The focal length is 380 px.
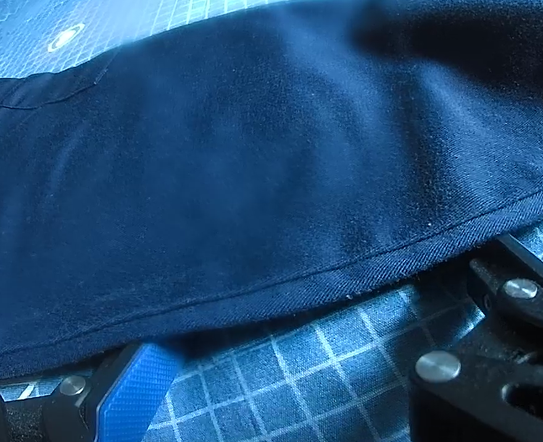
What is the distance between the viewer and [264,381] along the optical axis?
0.346 ft

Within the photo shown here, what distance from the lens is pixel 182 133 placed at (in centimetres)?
15.7

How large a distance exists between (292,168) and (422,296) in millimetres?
60

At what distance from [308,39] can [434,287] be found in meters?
0.125

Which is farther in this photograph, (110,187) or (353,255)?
(110,187)

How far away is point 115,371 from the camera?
87mm

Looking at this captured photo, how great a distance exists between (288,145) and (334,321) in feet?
0.209

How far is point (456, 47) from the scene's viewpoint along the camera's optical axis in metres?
0.135

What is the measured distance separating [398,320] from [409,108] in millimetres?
75

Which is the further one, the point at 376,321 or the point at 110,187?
the point at 110,187

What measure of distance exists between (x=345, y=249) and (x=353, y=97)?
64 mm

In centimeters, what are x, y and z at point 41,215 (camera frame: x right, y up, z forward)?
(-10.5, 0.1, 14.9)

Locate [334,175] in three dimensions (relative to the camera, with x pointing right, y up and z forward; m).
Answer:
(0.021, 0.015, 0.122)

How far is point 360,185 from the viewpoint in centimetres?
11.8

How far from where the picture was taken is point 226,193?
0.132 metres

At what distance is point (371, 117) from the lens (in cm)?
13.1

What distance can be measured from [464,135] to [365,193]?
1.58 inches

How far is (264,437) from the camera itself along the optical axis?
3.82 inches

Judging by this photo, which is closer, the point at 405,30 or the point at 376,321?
the point at 376,321

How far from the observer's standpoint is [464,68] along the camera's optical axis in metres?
0.132

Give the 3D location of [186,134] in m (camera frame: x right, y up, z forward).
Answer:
(-0.037, 0.036, 0.156)
